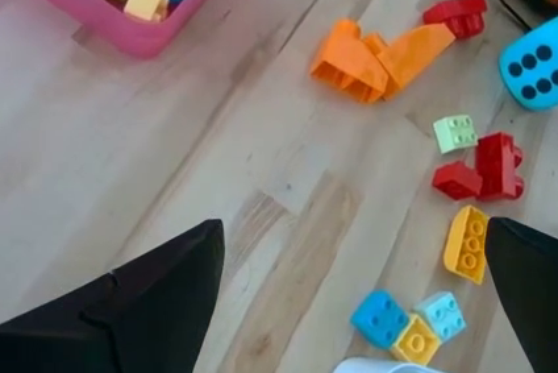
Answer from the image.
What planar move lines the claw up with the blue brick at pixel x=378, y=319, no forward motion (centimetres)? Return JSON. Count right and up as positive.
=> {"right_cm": 3.5, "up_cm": -17.4}
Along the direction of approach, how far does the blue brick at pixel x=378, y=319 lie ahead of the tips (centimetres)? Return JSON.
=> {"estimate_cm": 17.3}
